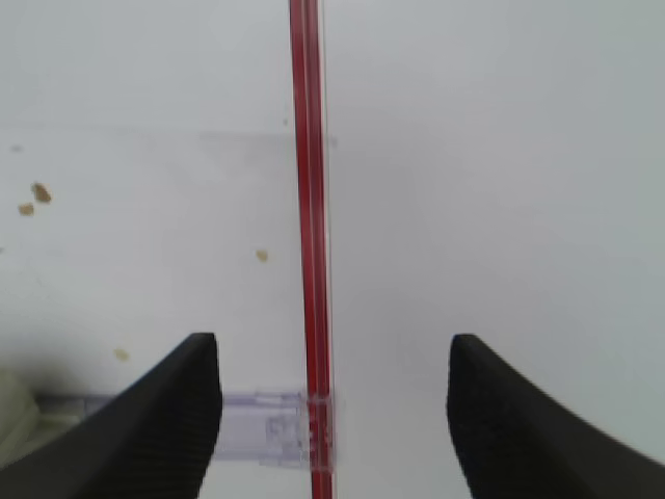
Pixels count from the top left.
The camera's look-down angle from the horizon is 70°.
